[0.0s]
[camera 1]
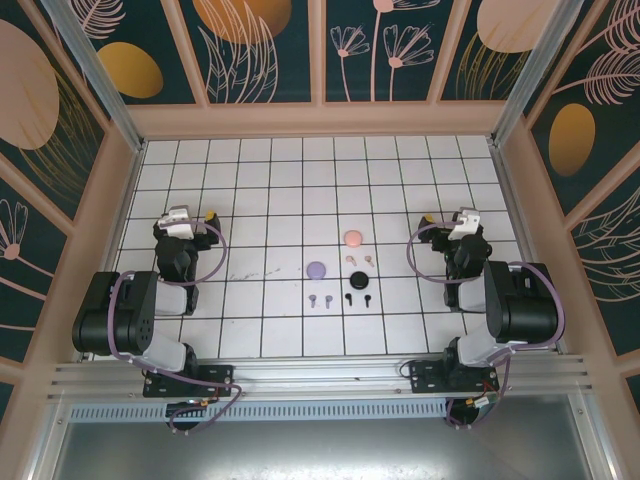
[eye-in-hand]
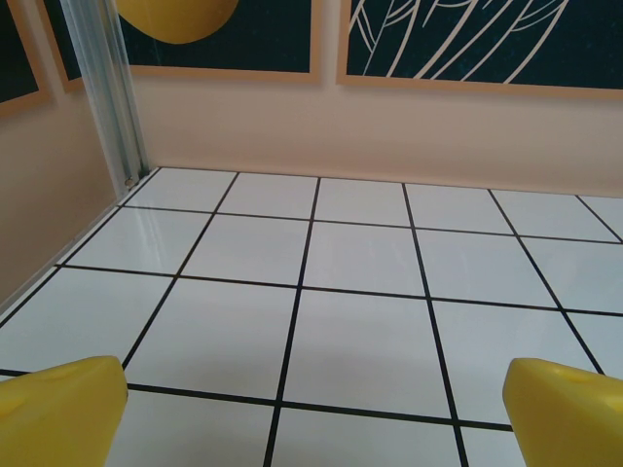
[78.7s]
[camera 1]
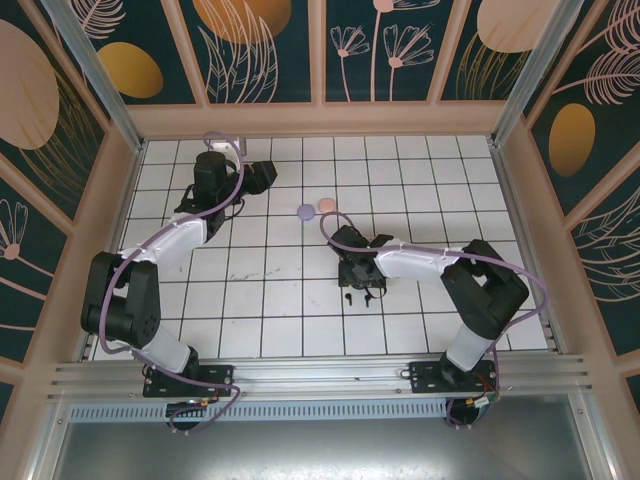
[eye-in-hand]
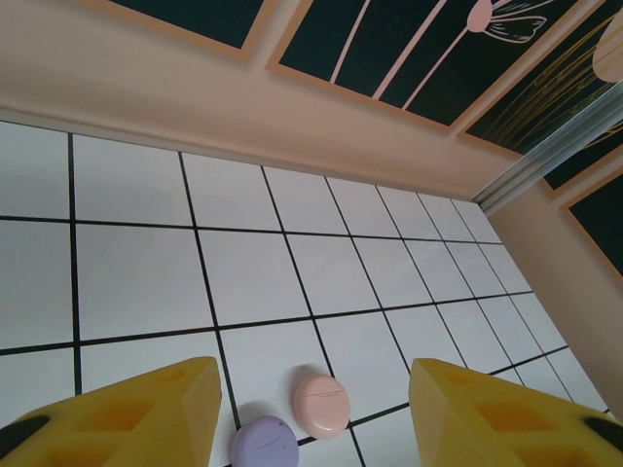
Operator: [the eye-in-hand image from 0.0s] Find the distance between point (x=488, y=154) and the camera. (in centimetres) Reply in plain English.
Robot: The z-distance from the camera to point (x=488, y=154) is 46.4 cm.
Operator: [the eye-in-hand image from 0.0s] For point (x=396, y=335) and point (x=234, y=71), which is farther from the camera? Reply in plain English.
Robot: Given point (x=396, y=335) and point (x=234, y=71), the farther one from the lens is point (x=234, y=71).
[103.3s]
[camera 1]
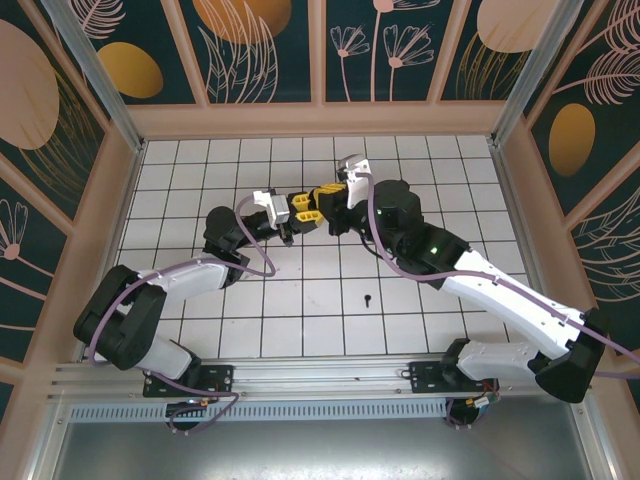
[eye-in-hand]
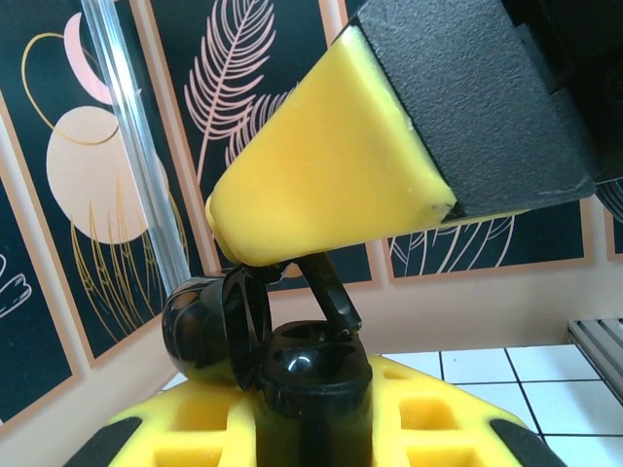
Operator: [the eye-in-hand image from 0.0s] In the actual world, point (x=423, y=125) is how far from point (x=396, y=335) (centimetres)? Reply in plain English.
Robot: The direct distance between point (x=423, y=125) and point (x=396, y=335) works out to 28.6 cm.
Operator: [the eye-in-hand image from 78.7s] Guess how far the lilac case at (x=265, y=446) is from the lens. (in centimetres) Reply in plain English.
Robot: The camera is separated from the lilac case at (x=265, y=446) by 26.2 cm.
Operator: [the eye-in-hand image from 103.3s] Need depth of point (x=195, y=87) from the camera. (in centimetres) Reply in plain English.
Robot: Along the camera's viewing axis, point (x=195, y=87) is 72.5 cm out.
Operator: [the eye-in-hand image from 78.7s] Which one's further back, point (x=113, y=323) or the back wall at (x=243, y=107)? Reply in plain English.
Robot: Of the pair point (x=113, y=323) and the back wall at (x=243, y=107), the one farther out is the back wall at (x=243, y=107).
